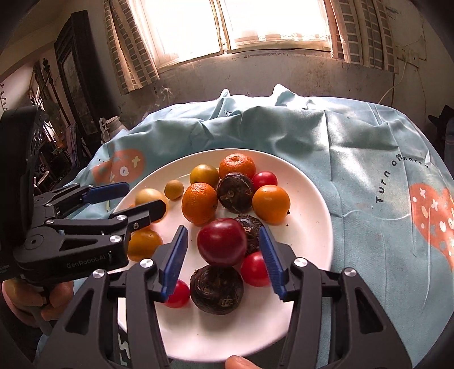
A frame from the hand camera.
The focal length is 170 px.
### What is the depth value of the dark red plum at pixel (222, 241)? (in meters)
About 0.115 meters.

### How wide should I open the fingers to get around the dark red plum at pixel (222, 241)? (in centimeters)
About 3.7 centimeters.

